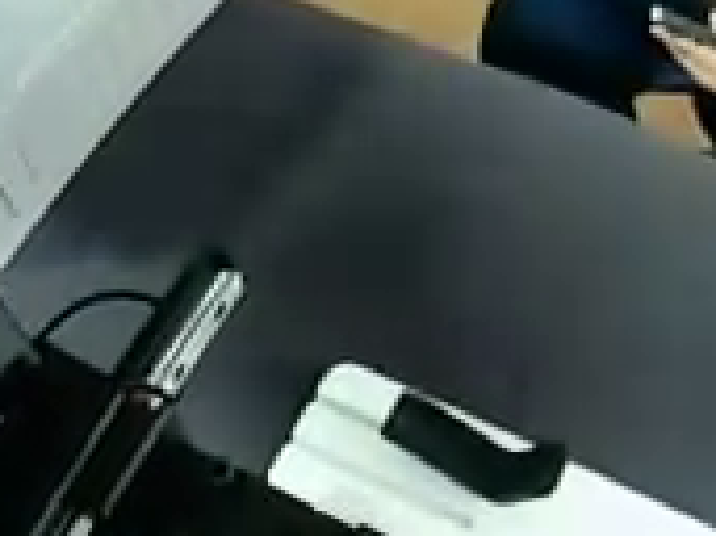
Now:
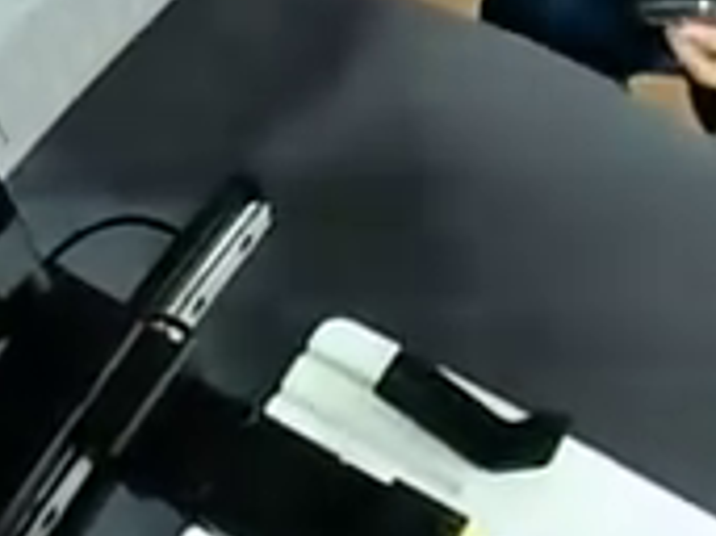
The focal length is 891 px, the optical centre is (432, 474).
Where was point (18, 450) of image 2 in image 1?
[17, 515]
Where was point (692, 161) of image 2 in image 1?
[685, 184]
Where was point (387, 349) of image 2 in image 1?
[392, 391]
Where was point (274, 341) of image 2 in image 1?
[285, 390]
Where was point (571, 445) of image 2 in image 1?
[576, 472]
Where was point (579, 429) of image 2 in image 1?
[581, 456]
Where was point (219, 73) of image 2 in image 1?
[217, 130]
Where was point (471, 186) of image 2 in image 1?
[467, 224]
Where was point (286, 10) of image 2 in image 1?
[279, 62]
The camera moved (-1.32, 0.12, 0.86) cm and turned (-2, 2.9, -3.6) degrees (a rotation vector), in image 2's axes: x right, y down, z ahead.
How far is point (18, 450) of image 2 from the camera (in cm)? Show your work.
In image 1: (17, 515)
Lens distortion: too large to triangulate
Estimated depth ≈ 12.6 cm
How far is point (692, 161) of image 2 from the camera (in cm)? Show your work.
In image 1: (685, 184)
Lens distortion: too large to triangulate
Estimated depth ≈ 39.2 cm
